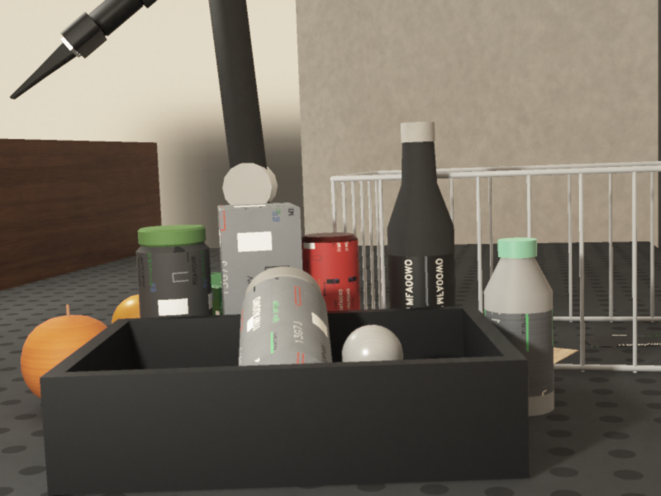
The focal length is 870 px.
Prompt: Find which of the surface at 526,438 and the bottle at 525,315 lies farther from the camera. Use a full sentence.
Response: Of the pair the surface at 526,438 and the bottle at 525,315, the one farther out is the bottle at 525,315.

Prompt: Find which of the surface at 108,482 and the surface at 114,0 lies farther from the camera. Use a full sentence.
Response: Of the pair the surface at 108,482 and the surface at 114,0, the one farther out is the surface at 114,0.

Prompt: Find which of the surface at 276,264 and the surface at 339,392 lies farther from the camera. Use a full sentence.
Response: Of the pair the surface at 276,264 and the surface at 339,392, the one farther out is the surface at 276,264.

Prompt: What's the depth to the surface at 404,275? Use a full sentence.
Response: The distance between the lens and the surface at 404,275 is 0.765 m.

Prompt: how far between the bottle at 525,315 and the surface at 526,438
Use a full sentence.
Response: Between the bottle at 525,315 and the surface at 526,438, the distance is 0.144 m.

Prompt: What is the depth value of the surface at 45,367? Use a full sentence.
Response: Relative to the camera, the surface at 45,367 sits at a depth of 0.717 m.

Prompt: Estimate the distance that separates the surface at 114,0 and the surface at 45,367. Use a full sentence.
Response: The real-world distance between the surface at 114,0 and the surface at 45,367 is approximately 0.730 m.

